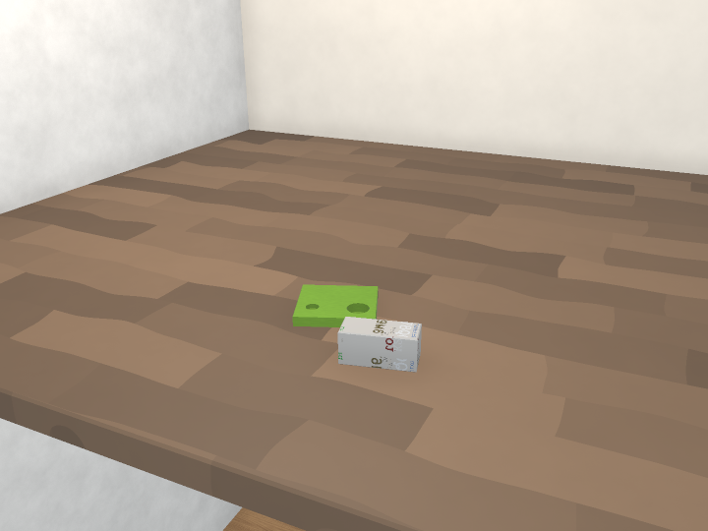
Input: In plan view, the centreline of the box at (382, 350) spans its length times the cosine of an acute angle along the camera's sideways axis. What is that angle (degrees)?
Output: about 12 degrees
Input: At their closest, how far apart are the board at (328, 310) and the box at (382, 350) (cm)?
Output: about 3 centimeters
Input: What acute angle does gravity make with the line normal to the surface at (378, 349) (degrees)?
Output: about 90 degrees
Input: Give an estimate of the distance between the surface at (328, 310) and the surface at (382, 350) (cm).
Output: about 9 centimeters
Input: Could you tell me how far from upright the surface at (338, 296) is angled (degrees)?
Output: about 90 degrees
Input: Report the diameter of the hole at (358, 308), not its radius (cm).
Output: about 2 centimeters
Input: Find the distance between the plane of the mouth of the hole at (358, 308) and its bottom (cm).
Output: about 1 centimeter
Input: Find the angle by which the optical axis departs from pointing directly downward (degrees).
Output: about 67 degrees
